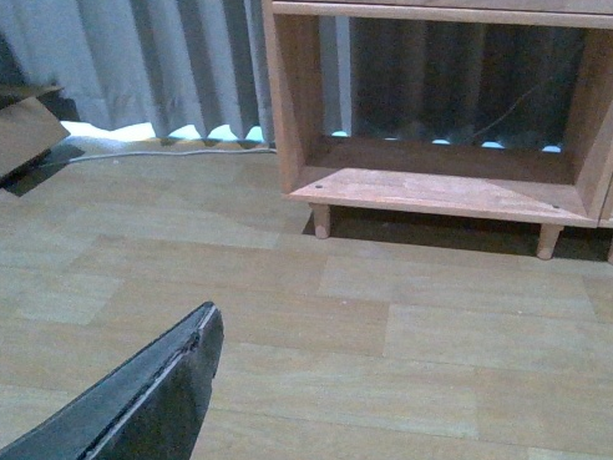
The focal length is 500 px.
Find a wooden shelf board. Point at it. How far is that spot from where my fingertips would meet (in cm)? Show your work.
Where the fingertips would meet: at (417, 325), depth ≈ 10.2 cm
Wooden shelf board: at (354, 172), depth ≈ 104.6 cm
Forward = object depth - fingertip depth = 104.6 - 10.2 = 94.4 cm
Right of the fingertips ≈ -5.1 cm
Down from the fingertips ≈ -12.1 cm
Total distance = √(forward² + right² + down²) = √(94.4² + (-5.1)² + (-12.1)²) = 95.3 cm
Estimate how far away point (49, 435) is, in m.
0.065
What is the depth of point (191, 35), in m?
1.129
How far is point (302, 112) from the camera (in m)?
1.011
